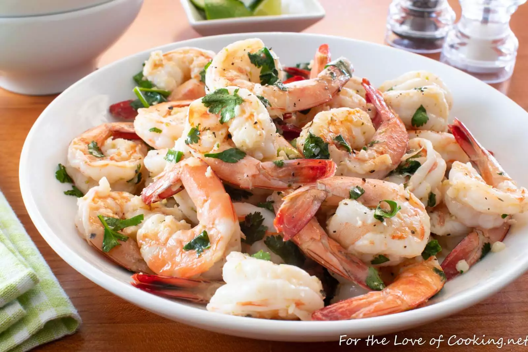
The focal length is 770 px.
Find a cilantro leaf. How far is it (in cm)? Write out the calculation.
Pixel: (114, 229)
Endpoints: (101, 246), (141, 213)
Size in the image = sqrt((141 - 101)**2 + (246 - 213)**2) = 52 px
Real size ~ 2.4 cm
Distance from the camera = focal length * real size / size in the image = 770 * 2.4 / 52 = 35.5 cm
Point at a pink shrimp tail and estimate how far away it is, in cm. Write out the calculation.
Pixel: (298, 210)
Endpoints: (279, 231), (317, 189)
Size in the image = sqrt((317 - 279)**2 + (231 - 189)**2) = 57 px
Real size ~ 2.5 cm
Distance from the camera = focal length * real size / size in the image = 770 * 2.5 / 57 = 33.8 cm
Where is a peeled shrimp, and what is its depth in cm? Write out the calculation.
Pixel: (246, 290)
Endpoints: (132, 283), (322, 294)
Size in the image = sqrt((322 - 132)**2 + (294 - 283)**2) = 190 px
Real size ~ 7.8 cm
Distance from the camera = focal length * real size / size in the image = 770 * 7.8 / 190 = 31.6 cm
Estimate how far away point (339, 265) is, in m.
0.34
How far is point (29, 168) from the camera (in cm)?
38.7
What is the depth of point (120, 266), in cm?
35.7
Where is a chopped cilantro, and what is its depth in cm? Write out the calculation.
Pixel: (223, 103)
Endpoints: (202, 102), (243, 102)
Size in the image = 243 - 202 = 41 px
Real size ~ 2.0 cm
Distance from the camera = focal length * real size / size in the image = 770 * 2.0 / 41 = 37.6 cm
